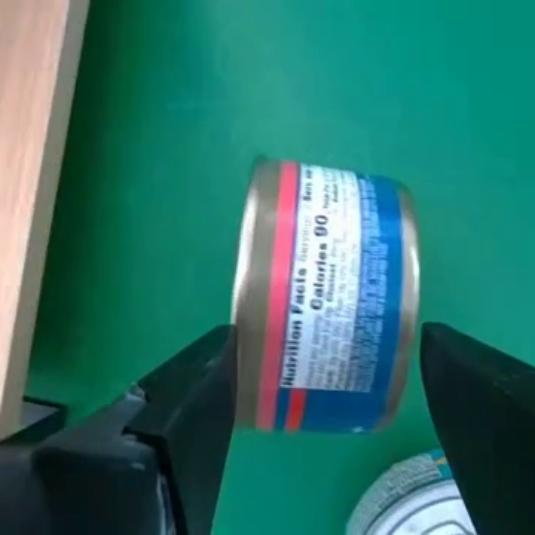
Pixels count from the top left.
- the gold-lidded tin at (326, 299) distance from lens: 11.8 centimeters
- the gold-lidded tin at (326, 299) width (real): 4.5 centimeters
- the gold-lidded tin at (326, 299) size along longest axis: 7.0 centimeters
